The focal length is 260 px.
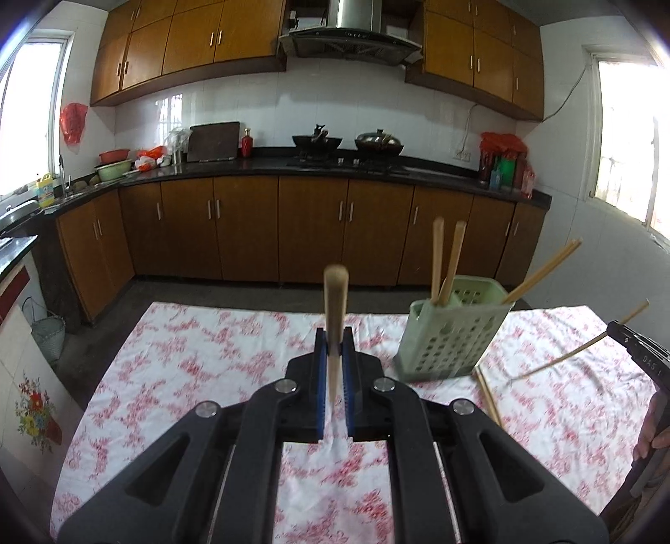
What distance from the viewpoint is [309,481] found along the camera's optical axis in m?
0.200

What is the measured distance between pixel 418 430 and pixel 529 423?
36.5 cm

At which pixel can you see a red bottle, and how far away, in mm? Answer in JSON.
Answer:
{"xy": [247, 143], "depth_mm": 1574}

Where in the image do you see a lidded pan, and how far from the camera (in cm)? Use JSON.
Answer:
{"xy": [379, 141], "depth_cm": 136.3}

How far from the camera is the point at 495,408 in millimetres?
275

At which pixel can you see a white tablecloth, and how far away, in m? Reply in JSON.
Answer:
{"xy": [201, 359], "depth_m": 0.328}

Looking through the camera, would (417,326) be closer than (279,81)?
Yes

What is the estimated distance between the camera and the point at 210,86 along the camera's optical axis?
1.394 m

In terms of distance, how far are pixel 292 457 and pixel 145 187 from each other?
1652 millimetres

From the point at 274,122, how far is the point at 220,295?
125.2 cm

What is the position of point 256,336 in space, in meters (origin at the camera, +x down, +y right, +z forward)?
(0.100, -0.122, 0.387)

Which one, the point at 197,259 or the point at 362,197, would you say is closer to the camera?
the point at 362,197

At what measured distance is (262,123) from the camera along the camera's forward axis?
5.188ft

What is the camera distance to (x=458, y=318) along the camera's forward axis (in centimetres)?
26.7

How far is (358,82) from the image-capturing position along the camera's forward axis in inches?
57.76

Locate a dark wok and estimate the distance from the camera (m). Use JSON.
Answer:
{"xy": [316, 142], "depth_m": 1.317}

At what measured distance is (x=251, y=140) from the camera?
5.199 ft

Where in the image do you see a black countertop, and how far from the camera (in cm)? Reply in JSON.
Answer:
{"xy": [251, 165], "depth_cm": 132.9}

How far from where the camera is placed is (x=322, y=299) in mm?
1553

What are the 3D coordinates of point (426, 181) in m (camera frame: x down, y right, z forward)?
(-0.512, 0.521, 1.312)

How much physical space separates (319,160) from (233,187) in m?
0.537

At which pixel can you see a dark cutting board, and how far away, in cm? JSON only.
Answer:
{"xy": [213, 141], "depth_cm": 155.0}
